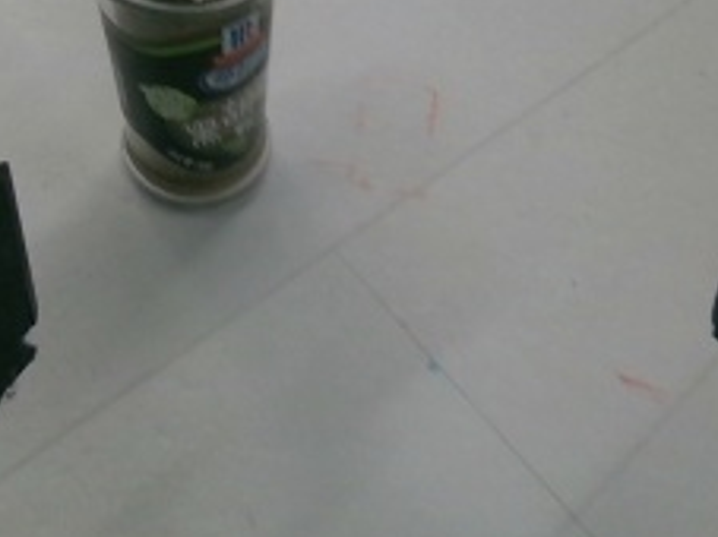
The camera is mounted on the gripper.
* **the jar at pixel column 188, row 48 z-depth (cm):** 13.6
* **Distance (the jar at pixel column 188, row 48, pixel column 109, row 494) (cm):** 9.9
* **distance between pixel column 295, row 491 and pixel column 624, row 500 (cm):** 8.1
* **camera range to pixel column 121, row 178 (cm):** 19.0
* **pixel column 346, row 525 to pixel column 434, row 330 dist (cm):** 5.5
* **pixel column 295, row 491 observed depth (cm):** 16.0
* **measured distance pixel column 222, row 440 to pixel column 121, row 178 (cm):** 8.0
